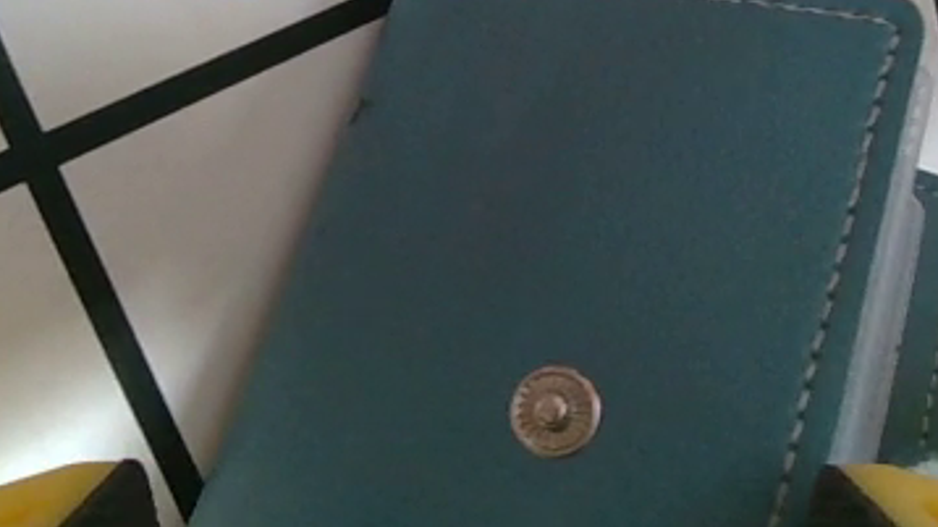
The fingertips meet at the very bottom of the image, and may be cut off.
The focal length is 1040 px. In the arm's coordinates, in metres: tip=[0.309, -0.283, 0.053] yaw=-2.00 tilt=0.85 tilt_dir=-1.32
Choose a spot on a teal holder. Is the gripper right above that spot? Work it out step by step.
Teal holder: at (575, 289)
Spot straight below the gripper: (351, 464)
Error right in the image ≈ 0.018 m
Error up in the image ≈ 0.019 m
Image right, in the arm's axes = (cos(yaw), sin(yaw)) = (cos(-2.00), sin(-2.00)) = (-0.416, -0.909)
Image up, in the arm's axes = (-sin(yaw), cos(yaw)) = (0.909, -0.416)
Move = error right · image right + error up · image up = 0.018 · (-0.416, -0.909) + 0.019 · (0.909, -0.416) = (0.010, -0.024) m
New position = tip + move = (0.309, -0.283) + (0.010, -0.024) = (0.319, -0.307) m
Length of the move = √(0.010² + (-0.024)²) = 0.026 m
Lined up (within 0.02 m)? 0.026 ≥ 0.02, so no
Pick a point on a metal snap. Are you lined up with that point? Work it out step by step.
Metal snap: at (554, 407)
Spot straight below the gripper: (351, 464)
Error right in the image ≈ 0.013 m
Error up in the image ≈ 0.007 m
Image right, in the arm's axes = (cos(yaw), sin(yaw)) = (cos(-2.00), sin(-2.00)) = (-0.416, -0.909)
Image up, in the arm's axes = (-sin(yaw), cos(yaw)) = (0.909, -0.416)
Move = error right · image right + error up · image up = 0.013 · (-0.416, -0.909) + 0.007 · (0.909, -0.416) = (0.001, -0.015) m
New position = tip + move = (0.309, -0.283) + (0.001, -0.015) = (0.310, -0.298) m
Length of the move = √(0.001² + (-0.015)²) = 0.015 m
Lined up (within 0.02 m)? 0.015 < 0.02, so yes
